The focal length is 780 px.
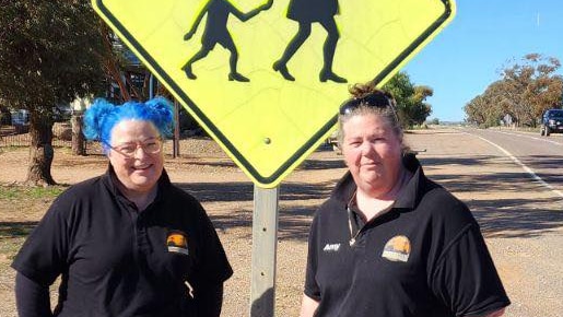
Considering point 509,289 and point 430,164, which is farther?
point 430,164

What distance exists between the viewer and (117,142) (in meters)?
2.64

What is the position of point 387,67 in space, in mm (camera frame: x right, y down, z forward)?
(334, -287, 2462)

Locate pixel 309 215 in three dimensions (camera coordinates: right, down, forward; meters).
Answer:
(0.49, 1.00, 13.54)

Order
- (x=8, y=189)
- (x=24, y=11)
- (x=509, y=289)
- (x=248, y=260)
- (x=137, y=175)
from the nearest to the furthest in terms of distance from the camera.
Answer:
(x=137, y=175) → (x=509, y=289) → (x=248, y=260) → (x=24, y=11) → (x=8, y=189)

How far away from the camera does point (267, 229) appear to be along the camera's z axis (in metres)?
2.49

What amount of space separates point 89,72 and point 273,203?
12428 millimetres

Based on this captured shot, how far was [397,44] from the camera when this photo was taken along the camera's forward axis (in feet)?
8.15

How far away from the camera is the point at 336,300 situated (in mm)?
2293

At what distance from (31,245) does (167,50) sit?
2.55 ft

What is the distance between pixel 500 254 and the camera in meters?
9.92

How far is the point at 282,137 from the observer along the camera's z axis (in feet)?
8.18

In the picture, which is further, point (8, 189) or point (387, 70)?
point (8, 189)

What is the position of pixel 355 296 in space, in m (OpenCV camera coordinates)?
(0.21, 0.39, 2.21)

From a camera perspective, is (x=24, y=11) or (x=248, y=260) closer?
(x=248, y=260)

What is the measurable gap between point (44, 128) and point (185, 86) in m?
16.0

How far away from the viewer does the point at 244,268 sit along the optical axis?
9014mm

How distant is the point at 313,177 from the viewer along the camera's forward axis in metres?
21.9

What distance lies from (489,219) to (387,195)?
11.3 metres

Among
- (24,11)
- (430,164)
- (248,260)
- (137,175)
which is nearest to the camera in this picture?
(137,175)

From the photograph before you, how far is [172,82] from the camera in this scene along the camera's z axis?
253 cm

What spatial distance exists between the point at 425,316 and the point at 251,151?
0.76 m

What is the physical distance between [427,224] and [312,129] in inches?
21.7
